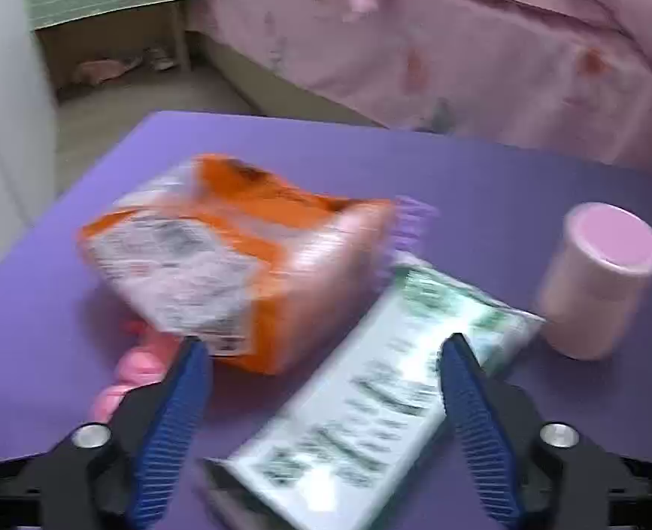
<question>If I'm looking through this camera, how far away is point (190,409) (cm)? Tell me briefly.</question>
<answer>Maybe 10 cm.</answer>
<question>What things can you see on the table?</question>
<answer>An orange and clear package with a white label, a white and green packet with printed text, a pink cylindrical container, a pink bumpy object and a purple item partly hidden behind the package.</answer>
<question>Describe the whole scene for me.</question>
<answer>A gripper with blue ridged pads on its fingers is over a purple tabletop holding a few packages and other small items. Behind the table is what looks like a bed with pink patterned fabric, and some things lie on the floor in the background. The picture is somewhat blurry.</answer>
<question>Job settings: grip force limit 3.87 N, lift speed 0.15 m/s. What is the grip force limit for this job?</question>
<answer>3.87 N</answer>
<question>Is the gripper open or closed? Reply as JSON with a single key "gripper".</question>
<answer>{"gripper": "open"}</answer>
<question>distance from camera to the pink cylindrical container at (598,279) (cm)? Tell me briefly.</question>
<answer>Roughly 18 cm from the viewpoint.</answer>
